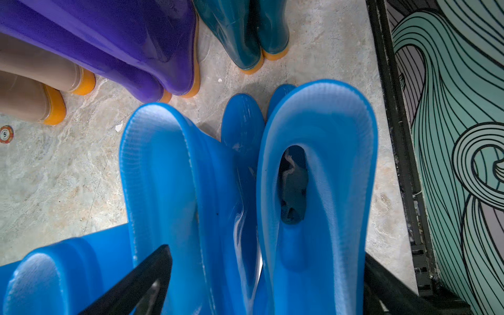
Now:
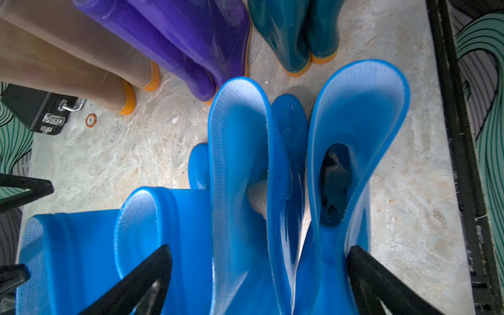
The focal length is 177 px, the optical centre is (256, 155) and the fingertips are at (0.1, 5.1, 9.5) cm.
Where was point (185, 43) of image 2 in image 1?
[108, 45]
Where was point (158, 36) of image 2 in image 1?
[71, 37]
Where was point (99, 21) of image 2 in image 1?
out of view
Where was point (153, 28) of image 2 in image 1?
[60, 28]
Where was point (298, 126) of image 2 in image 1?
[255, 129]
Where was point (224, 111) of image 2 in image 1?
[143, 139]
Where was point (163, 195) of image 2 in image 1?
[70, 249]
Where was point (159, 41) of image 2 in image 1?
[74, 43]
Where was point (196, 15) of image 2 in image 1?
[120, 11]
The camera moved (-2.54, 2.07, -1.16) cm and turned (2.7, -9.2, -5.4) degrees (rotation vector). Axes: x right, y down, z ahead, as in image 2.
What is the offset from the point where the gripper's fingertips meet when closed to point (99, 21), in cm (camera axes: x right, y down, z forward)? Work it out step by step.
Same point in image 1: out of view, so can't triangulate
Depth ≈ 18.3 cm
Right of the camera ≈ -16.3 cm
Down from the camera ≈ -13.0 cm
From the fingertips = (right, down, depth) - fingertips = (-16.3, -13.0, 18.3) - (0.1, 5.1, 9.5) = (-16.4, -18.1, 8.8) cm
Between the fingers? no
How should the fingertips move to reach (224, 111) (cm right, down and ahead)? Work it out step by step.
Same point in image 1: (143, 139)
Lens distortion: small
Without the rotation = (143, 139) rotated by (-2.7, 9.2, 5.4) degrees = (181, 140)
Disparity in x = 181 - 224 = -43 px
Pixels from centre = 181 - 256 = -75 px
Depth = (focal length * move right - pixels from centre * move ahead) / disparity = (177 * (-2.54) - (-75) * (-1.16)) / (-43) = (-449.58 - 87) / (-43) = -536.58 / (-43) = 12.5 cm
Right of the camera ≈ -2.2 cm
Down from the camera ≈ -2.9 cm
From the fingertips = (right, down, depth) - fingertips = (-2.2, -2.9, 12.5) - (0.1, 5.1, 9.5) = (-2.3, -8.0, 3.0) cm
Between the fingers? no
